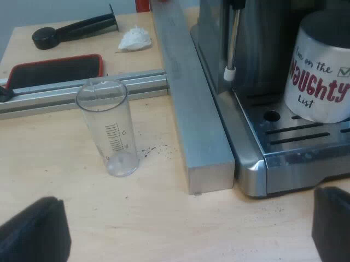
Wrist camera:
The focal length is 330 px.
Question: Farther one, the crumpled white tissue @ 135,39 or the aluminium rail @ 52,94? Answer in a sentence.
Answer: From the camera's viewpoint, the farther of the crumpled white tissue @ 135,39 and the aluminium rail @ 52,94 is the crumpled white tissue.

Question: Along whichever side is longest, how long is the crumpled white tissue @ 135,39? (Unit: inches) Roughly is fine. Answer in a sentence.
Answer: The object referred to as the crumpled white tissue @ 135,39 is roughly 2 inches long.

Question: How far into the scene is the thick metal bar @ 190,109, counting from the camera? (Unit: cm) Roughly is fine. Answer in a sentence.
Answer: The thick metal bar @ 190,109 sits 41 centimetres from the camera.

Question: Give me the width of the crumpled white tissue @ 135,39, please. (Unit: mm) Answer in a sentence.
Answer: The true width of the crumpled white tissue @ 135,39 is 37 millimetres.

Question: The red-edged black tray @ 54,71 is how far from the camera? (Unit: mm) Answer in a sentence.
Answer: Relative to the camera, the red-edged black tray @ 54,71 sits at a depth of 528 millimetres.

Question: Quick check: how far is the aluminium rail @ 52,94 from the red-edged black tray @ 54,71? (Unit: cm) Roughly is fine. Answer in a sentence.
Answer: distance from the aluminium rail @ 52,94 to the red-edged black tray @ 54,71 is roughly 8 centimetres

